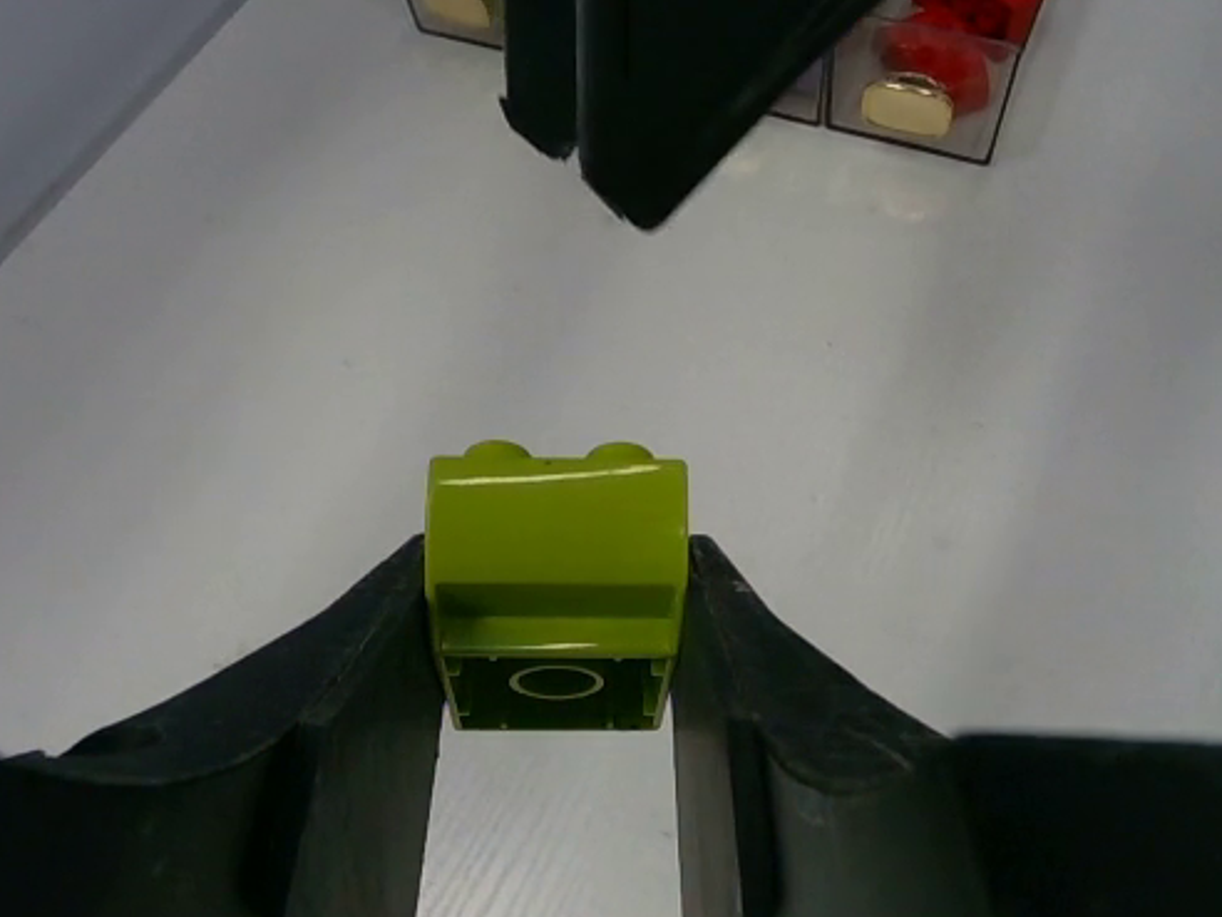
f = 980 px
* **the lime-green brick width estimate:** 3.0 centimeters
